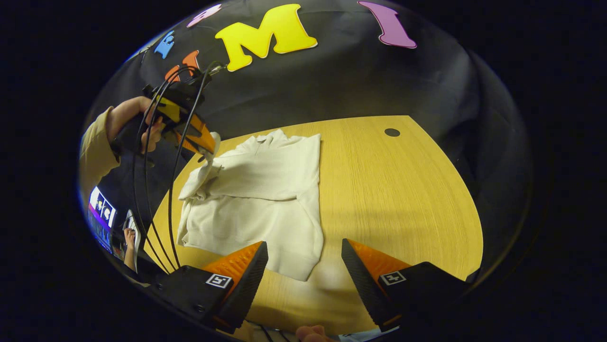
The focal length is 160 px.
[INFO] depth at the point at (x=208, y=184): 0.432 metres
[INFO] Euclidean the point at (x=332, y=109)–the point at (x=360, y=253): 0.579 metres
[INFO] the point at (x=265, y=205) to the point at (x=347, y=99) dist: 0.509 metres
